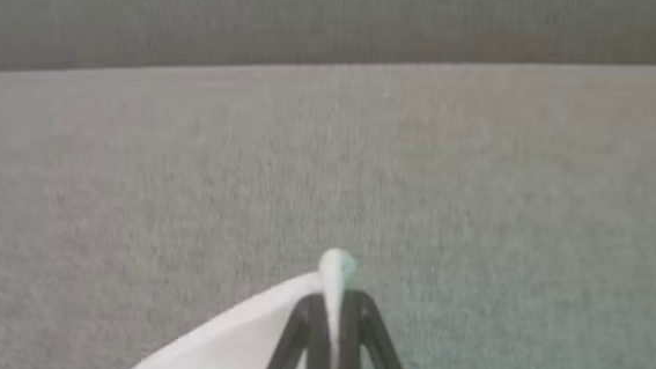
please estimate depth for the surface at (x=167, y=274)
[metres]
0.144 m

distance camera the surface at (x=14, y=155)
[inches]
6.9 in

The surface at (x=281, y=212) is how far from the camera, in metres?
0.154 m

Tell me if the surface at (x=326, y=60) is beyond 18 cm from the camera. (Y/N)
Y

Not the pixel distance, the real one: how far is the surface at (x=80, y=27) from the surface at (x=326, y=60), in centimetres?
12.7 cm

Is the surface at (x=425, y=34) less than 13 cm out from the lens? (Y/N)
N

